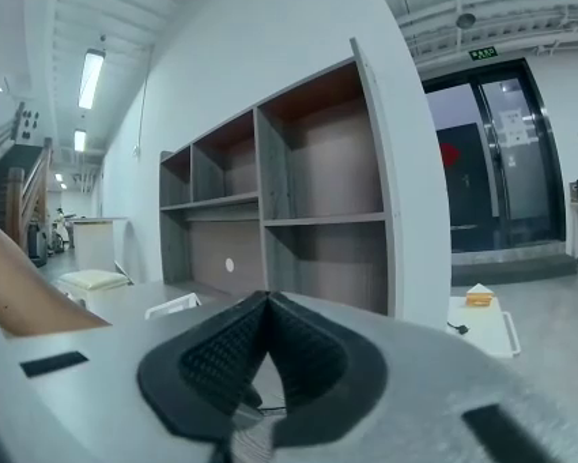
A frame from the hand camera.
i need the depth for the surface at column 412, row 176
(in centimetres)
37.5 cm
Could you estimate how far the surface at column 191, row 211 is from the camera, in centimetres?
80.9 cm
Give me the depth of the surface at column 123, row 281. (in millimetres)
873 mm
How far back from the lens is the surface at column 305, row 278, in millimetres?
538 mm
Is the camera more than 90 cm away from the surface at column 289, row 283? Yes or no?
no
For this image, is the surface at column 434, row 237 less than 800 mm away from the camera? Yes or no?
yes
